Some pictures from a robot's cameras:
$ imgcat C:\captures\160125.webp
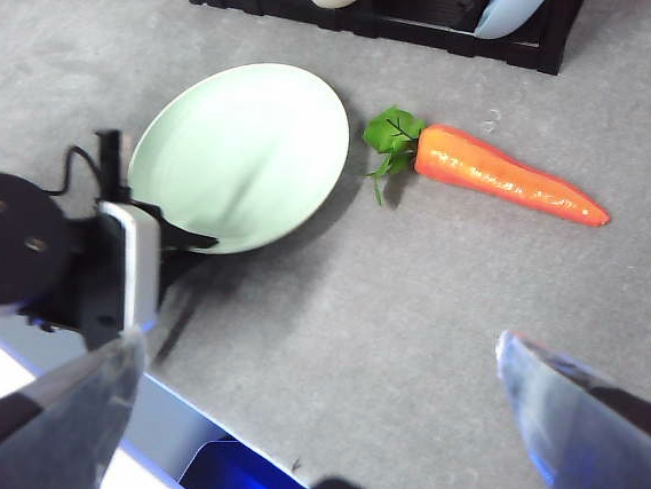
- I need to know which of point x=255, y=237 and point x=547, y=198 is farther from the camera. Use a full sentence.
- For point x=255, y=237 versus point x=547, y=198, the deeper object is point x=255, y=237.
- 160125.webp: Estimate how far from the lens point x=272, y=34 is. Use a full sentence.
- The camera is separated from point x=272, y=34 by 520 millimetres.
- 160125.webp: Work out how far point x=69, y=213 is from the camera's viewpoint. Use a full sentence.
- Along the camera's viewing axis, point x=69, y=213 is 493 millimetres out.
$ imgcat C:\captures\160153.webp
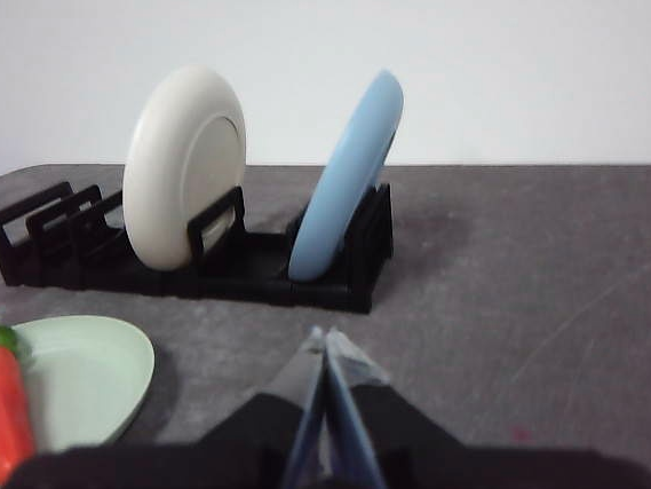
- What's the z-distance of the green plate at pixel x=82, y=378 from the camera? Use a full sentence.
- From the lens, the green plate at pixel x=82, y=378 is about 392 millimetres away.
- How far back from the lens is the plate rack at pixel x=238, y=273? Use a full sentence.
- From the lens, the plate rack at pixel x=238, y=273 is about 514 millimetres away.
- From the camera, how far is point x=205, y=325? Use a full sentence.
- The picture puts point x=205, y=325 at a depth of 445 millimetres.
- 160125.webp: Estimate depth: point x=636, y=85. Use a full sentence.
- The range from the camera to point x=636, y=85 is 391 millimetres.
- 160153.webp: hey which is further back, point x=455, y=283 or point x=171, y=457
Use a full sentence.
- Between point x=171, y=457 and point x=455, y=283, the one that lies farther from the camera is point x=455, y=283.
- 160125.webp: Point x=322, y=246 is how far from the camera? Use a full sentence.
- Point x=322, y=246 is at a depth of 409 millimetres.
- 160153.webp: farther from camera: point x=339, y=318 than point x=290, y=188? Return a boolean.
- False
